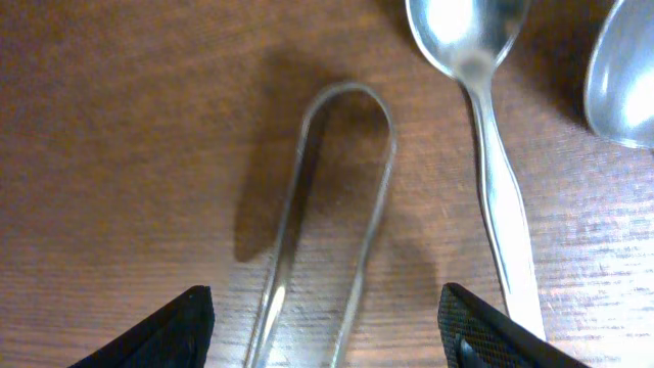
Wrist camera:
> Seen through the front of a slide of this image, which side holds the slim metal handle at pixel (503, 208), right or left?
right
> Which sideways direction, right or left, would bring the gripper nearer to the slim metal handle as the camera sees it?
right
